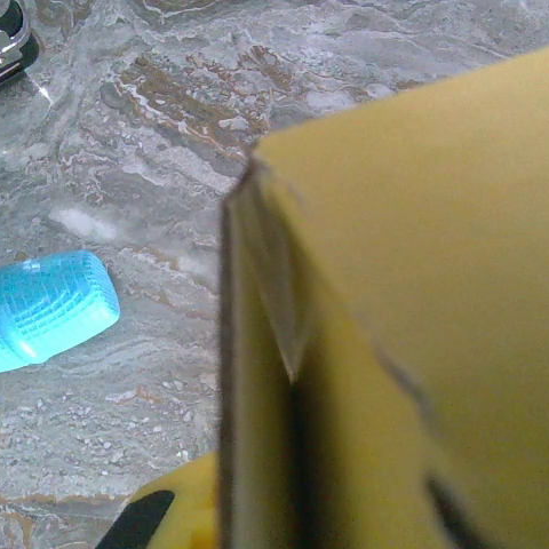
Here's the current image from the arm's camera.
fingertips to the blue cylinder: 5.9 in
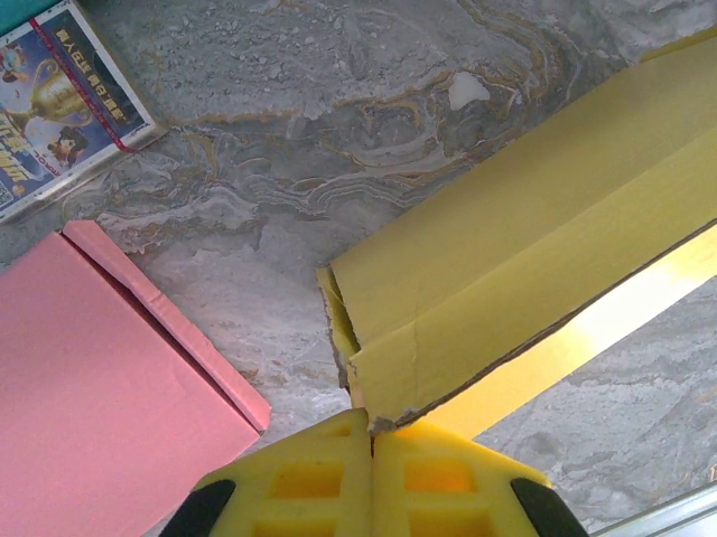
fingertips to the pink box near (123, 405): 6.2 in
